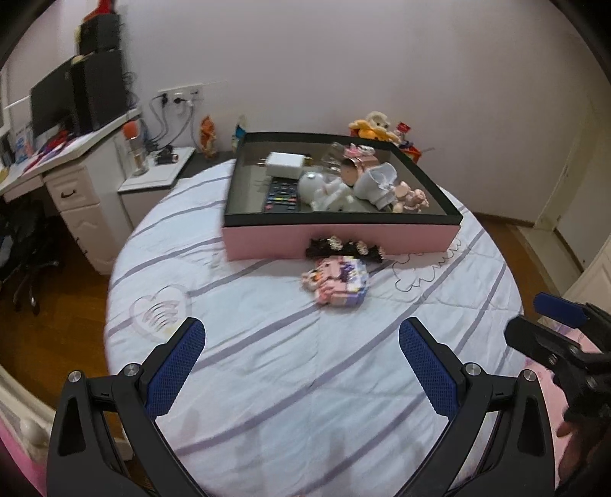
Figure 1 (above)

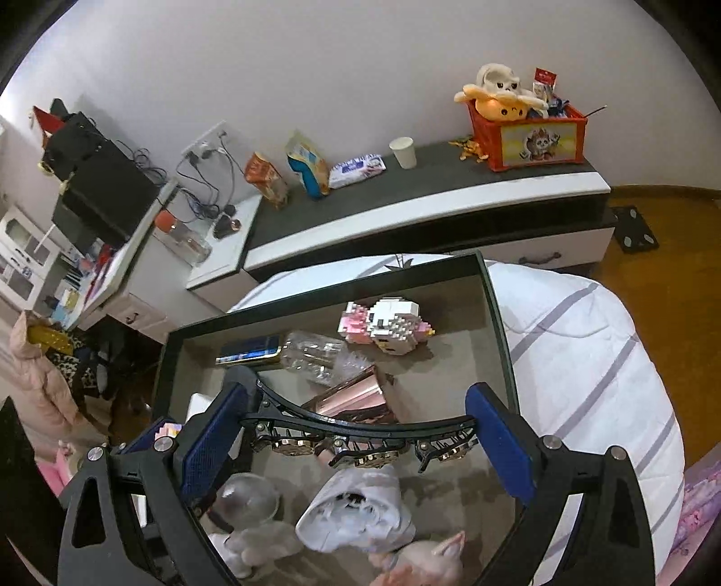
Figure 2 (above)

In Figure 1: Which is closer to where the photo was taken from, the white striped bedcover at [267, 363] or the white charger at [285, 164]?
The white striped bedcover
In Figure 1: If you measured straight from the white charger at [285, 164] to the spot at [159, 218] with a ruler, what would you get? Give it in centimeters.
18.7cm
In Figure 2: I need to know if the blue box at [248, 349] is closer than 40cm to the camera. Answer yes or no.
Yes
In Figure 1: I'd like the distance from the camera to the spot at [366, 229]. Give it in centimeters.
23.3cm
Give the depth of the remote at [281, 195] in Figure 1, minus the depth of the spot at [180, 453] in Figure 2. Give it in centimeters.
24.1cm
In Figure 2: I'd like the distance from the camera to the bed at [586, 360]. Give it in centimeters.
13.0cm
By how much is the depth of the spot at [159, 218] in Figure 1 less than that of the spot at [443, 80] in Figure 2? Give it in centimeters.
32.8cm
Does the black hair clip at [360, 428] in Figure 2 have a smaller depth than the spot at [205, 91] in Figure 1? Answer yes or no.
Yes
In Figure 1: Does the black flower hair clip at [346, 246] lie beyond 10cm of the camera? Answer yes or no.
Yes
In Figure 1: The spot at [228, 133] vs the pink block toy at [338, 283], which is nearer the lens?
The pink block toy at [338, 283]
